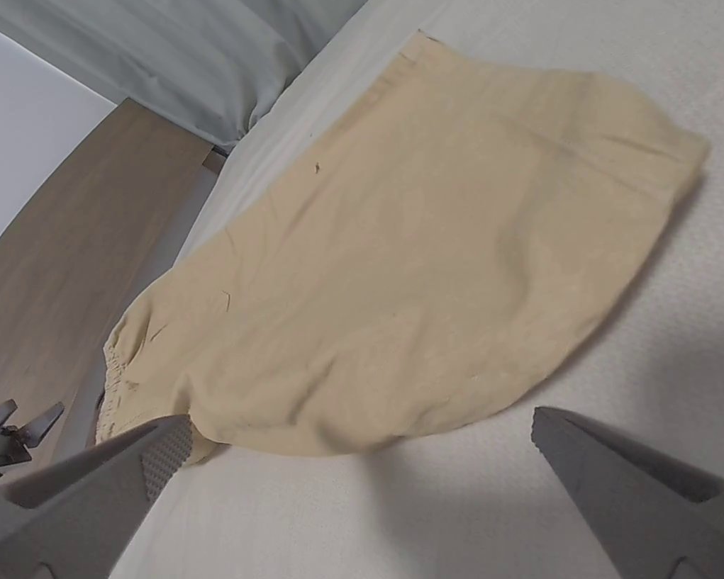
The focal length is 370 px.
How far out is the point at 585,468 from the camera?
67mm

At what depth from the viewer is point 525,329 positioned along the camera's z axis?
87 mm

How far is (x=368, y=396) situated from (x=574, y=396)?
0.198ft

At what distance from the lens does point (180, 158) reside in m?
1.179

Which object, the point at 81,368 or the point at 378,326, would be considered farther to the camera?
the point at 81,368

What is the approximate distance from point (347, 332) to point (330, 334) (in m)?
0.011

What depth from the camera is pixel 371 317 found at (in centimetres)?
12.7

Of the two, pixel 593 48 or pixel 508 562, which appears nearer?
pixel 508 562

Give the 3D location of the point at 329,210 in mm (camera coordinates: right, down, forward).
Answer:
(-21, -51, 234)

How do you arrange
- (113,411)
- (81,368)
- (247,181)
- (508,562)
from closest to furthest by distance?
(508,562) < (113,411) < (247,181) < (81,368)

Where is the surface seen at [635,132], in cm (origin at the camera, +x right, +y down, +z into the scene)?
(6.8, -3.6, 7.2)

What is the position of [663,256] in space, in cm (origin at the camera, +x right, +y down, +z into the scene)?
(7.7, -0.6, 7.8)

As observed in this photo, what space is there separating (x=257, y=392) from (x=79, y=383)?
92.9 centimetres

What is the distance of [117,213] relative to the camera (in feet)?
3.214

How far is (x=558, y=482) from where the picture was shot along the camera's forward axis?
0.264 ft

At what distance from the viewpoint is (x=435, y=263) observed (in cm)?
12.6

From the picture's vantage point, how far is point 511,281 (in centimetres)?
9.6

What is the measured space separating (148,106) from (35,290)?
77.2 centimetres

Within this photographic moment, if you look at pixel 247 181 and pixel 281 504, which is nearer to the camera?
pixel 281 504

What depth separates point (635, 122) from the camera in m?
0.074

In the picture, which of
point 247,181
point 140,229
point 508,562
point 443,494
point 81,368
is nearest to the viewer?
point 508,562

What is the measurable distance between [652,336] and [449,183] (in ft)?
0.314

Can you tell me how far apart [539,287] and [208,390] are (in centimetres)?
14.8
